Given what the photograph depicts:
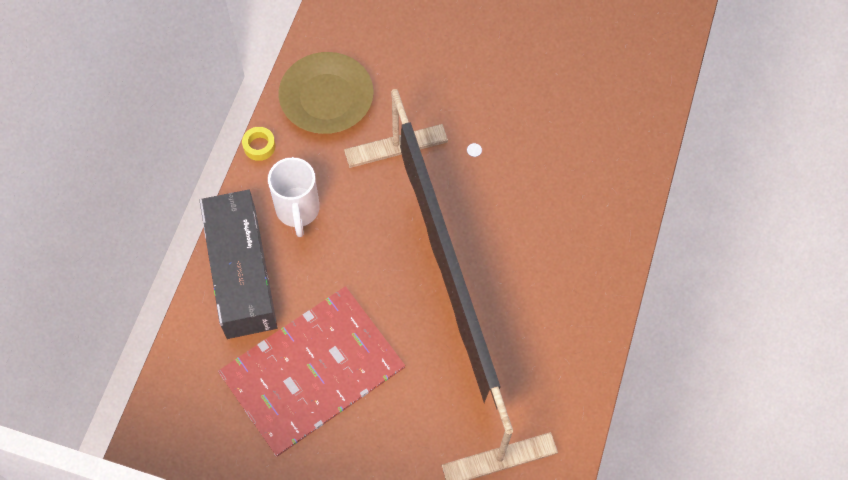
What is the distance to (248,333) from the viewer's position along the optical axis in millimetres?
1635

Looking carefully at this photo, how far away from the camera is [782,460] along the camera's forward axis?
2337mm

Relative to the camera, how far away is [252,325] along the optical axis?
5.282 ft

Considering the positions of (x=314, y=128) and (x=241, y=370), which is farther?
(x=314, y=128)

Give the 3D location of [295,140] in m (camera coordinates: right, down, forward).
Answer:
(-0.202, -0.156, 1.772)

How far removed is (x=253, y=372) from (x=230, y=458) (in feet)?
0.409

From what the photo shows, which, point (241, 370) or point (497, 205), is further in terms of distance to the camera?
point (497, 205)

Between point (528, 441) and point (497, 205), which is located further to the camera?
point (497, 205)

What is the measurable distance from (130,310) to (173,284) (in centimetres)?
12.4

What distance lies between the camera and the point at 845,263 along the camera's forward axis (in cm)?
251.7

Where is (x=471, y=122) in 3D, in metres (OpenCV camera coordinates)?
(0.075, -0.186, 1.788)

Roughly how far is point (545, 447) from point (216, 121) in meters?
1.329

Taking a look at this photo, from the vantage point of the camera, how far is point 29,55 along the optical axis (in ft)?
5.462

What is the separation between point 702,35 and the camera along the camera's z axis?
1.860m

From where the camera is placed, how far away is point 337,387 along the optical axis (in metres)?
1.602

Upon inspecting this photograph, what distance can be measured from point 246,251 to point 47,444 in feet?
1.974

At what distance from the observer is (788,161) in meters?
2.619
